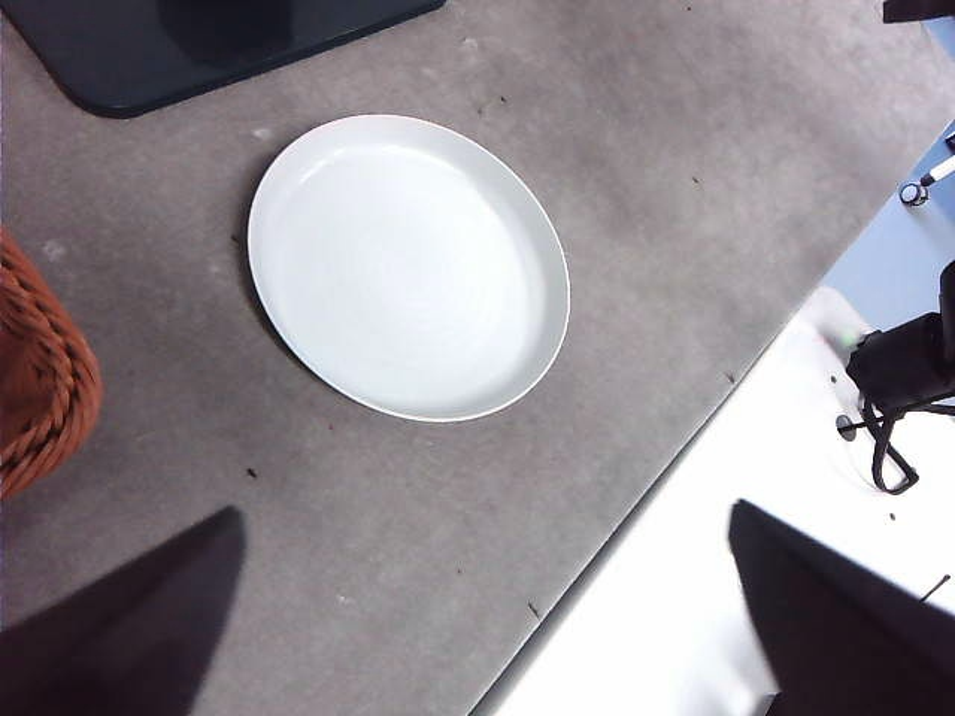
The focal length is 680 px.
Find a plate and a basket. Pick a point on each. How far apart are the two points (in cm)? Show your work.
Plate: pixel (406, 260), depth: about 38.9 cm
Basket: pixel (51, 387), depth: about 24.2 cm
Difference in the image plane: about 12.7 cm
Depth difference = 38.9 - 24.2 = 14.7 cm
Total distance = sqrt(difference in the image plane^2 + depth difference^2) = sqrt(12.7^2 + 14.7^2) = 19.4 cm
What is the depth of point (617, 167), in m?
0.497
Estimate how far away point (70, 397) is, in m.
0.241
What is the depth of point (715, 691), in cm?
38.5
